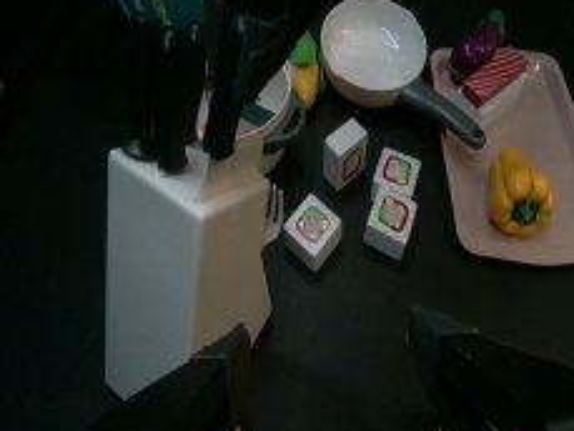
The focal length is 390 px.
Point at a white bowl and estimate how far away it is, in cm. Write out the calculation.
Pixel: (377, 46)
Opposite edges: (322, 51), (427, 51)
Span in the image = 427 - 322 = 105 px
Actual span ≈ 11.6 cm
Depth = focal length · actual span / span in the image = 390 · 11.6 / 105 = 43.1 cm
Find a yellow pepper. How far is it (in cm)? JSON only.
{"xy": [520, 191], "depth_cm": 32.6}
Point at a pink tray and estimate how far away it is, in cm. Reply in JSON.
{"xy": [572, 201], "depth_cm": 38.0}
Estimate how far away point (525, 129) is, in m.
0.420
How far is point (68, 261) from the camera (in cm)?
33.7
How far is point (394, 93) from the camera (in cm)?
40.1
